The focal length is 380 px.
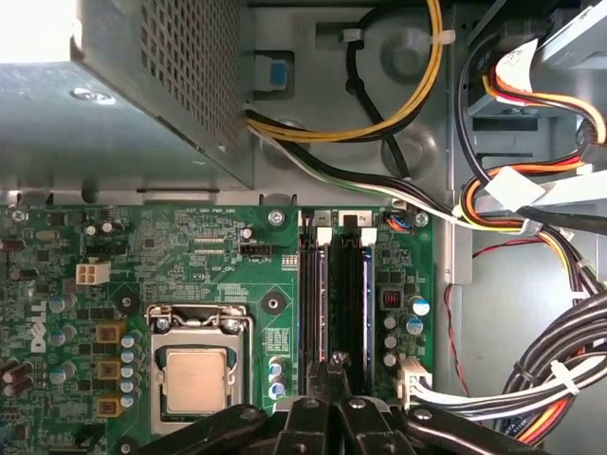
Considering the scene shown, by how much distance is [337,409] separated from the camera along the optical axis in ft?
0.342

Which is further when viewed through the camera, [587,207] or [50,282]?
[50,282]

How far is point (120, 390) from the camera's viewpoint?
188 mm

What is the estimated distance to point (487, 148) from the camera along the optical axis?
7.59 inches

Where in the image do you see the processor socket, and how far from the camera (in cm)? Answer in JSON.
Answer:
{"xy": [194, 378], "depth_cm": 18.4}

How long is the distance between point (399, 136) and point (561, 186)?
10.2cm

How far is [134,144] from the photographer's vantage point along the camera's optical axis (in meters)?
0.097

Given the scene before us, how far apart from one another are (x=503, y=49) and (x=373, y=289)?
108 millimetres

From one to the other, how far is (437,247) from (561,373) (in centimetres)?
7.9

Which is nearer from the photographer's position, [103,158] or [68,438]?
[103,158]

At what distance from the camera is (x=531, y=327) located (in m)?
0.202

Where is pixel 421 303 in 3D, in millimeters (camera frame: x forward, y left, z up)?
(180, -57, -34)

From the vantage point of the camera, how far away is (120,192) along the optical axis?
19.9cm

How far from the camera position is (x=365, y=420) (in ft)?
0.306

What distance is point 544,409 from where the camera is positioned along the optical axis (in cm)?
13.6

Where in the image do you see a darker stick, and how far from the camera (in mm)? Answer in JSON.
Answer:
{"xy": [367, 285], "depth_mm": 173}

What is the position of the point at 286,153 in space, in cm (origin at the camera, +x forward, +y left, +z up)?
(18.1, 0.7, 3.8)

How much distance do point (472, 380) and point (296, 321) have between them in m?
0.102

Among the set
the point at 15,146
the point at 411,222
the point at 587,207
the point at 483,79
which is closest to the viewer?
the point at 15,146
